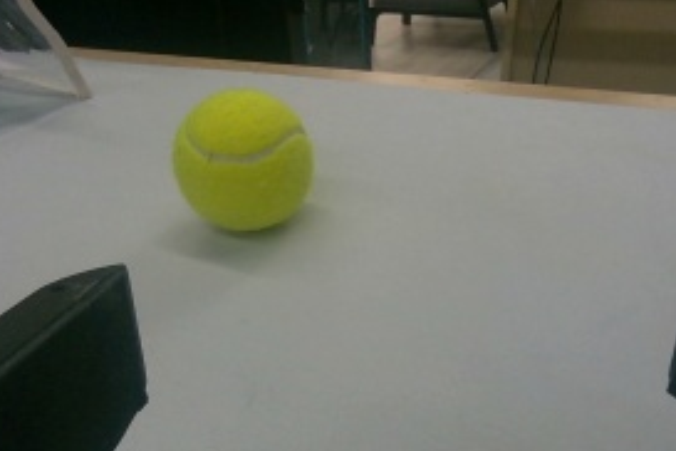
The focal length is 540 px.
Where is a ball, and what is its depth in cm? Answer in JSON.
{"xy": [243, 159], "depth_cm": 23.1}
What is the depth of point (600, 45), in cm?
122.1
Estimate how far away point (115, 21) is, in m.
1.058
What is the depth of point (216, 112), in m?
0.235
